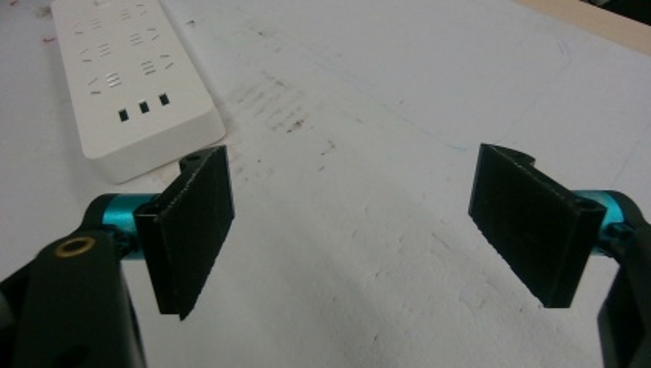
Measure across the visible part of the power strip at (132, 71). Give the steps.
True size ≈ 8.5 cm
Endpoints: (71, 98), (184, 50)
Size in pixels = √((184 − 71)² + (98 − 50)²) = 123 px
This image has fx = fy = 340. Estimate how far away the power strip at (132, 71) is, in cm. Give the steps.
Distance = focal length × true size ÷ size in pixels = 340 × 8.5 ÷ 123 = 23.5 cm
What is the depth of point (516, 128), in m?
0.240
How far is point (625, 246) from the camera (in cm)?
7.2
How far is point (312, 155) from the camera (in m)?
0.234
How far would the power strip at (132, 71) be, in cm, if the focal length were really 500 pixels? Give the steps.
Distance = focal length × true size ÷ size in pixels = 500 × 8.5 ÷ 123 = 34.6 cm
